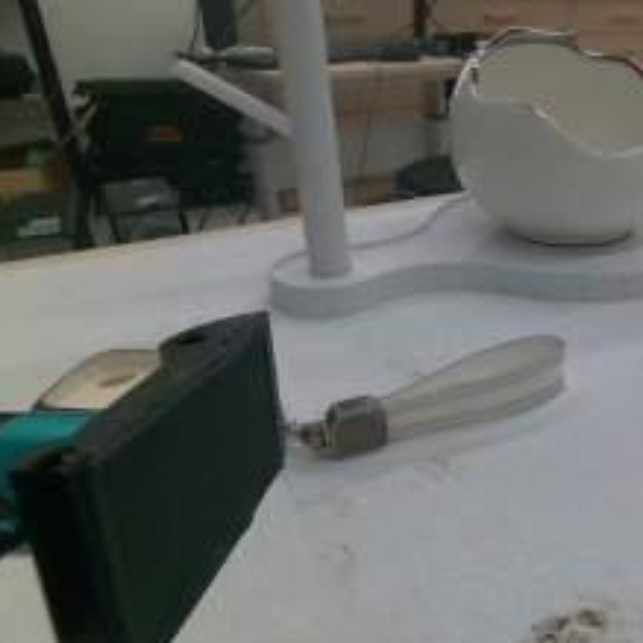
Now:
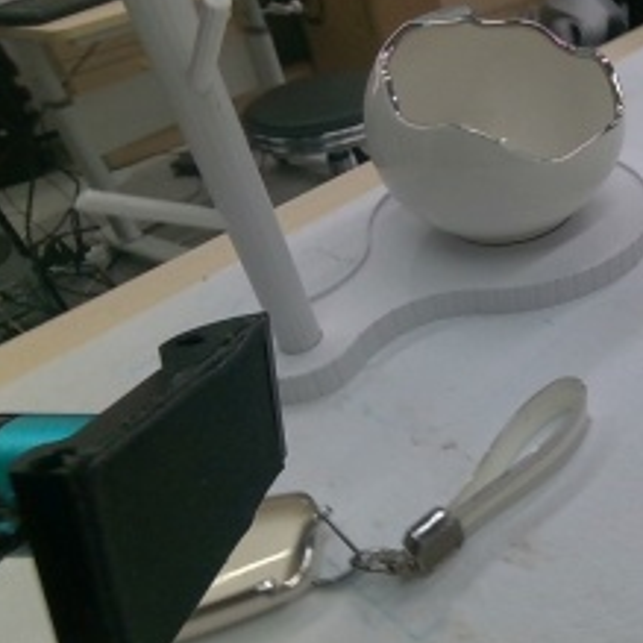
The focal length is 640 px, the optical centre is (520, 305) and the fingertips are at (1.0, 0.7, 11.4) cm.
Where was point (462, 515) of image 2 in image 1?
[390, 411]
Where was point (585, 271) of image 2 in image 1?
[616, 274]
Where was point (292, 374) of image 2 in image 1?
[307, 286]
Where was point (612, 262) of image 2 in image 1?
out of view
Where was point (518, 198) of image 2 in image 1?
[569, 191]
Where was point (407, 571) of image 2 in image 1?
[319, 444]
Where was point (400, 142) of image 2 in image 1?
[472, 120]
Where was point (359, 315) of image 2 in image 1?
[389, 263]
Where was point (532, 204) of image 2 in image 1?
[583, 200]
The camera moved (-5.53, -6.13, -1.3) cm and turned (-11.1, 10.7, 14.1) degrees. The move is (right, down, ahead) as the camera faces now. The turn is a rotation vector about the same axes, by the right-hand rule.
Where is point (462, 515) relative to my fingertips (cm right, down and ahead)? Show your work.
In image 1: (390, 411)
Lens distortion: small
Corrected for the turn = (390, 411) rotated by (11.1, -10.7, -14.1) degrees = (280, 334)
Disparity in x = 280 - 462 = -182 px
Pixels from centre = 280 - 520 = -240 px
Depth = (focal length * move right - pixels from centre * move ahead) / disparity = (640 * (-5.53) - (-240) * (-1.3)) / (-182) = (-3539.2 - 312) / (-182) = -3851.2 / (-182) = 21.2 cm
Right of the camera = (x - centre x) * depth / focal length = (462 - 520) * 21.2 / 640 = -1.9 cm
Down from the camera = (y - centre y) * depth / focal length = (515 - 305) * 21.2 / 640 = 7.0 cm
Offset = (right, down, depth) - fingertips = (-1.9, 7.0, 21.2) - (1.0, 0.7, 11.4) = (-2.9, 6.3, 9.8) cm
Between the fingers? no
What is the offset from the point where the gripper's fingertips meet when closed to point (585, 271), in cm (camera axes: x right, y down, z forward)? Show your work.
In image 1: (616, 274)
Lens distortion: small
Corrected for the turn = (616, 274) rotated by (11.1, -10.7, -14.1) degrees = (472, 140)
Disparity in y = 140 - 271 = -131 px
Pixels from centre = 140 - 305 = -165 px
Depth = (focal length * move down - pixels from centre * move ahead) / disparity = (640 * (-6.13) - (-165) * (-1.3)) / (-131) = (-3923.2 - 214.5) / (-131) = -4137.7 / (-131) = 31.6 cm
Right of the camera = (x - centre x) * depth / focal length = (585 - 520) * 31.6 / 640 = 3.2 cm
Down from the camera = (y - centre y) * depth / focal length = (271 - 305) * 31.6 / 640 = -1.7 cm
Offset = (right, down, depth) - fingertips = (3.2, -1.7, 31.6) - (1.0, 0.7, 11.4) = (2.2, -2.4, 20.2) cm
Between the fingers? no
